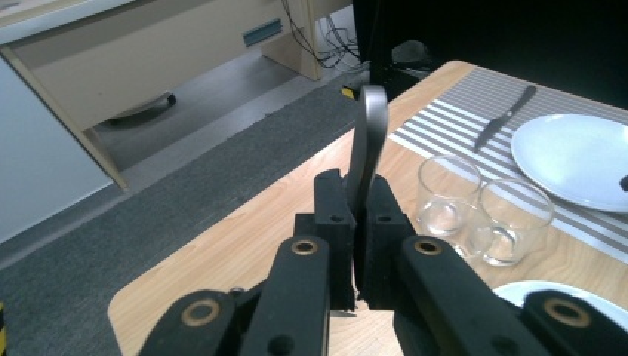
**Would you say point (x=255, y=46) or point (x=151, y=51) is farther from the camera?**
Point (x=255, y=46), I'd say.

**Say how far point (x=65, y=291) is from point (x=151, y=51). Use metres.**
approx 0.94 m

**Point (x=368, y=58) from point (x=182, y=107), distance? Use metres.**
1.07 m or so.

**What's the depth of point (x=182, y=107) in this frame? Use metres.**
About 1.85 m.

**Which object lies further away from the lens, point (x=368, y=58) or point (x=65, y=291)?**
Point (x=368, y=58) lies farther out.

